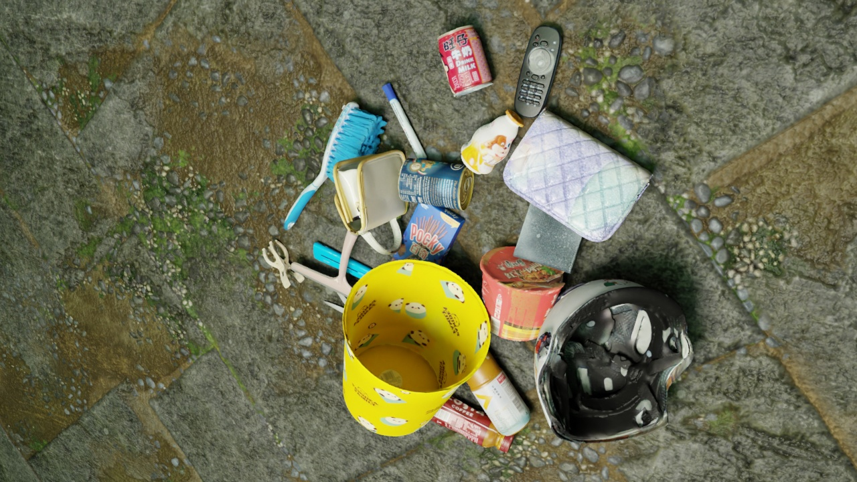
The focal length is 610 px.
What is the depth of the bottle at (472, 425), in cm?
114.6
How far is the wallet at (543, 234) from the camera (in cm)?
97.6
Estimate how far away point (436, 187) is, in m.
0.987
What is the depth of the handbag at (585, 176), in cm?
92.6
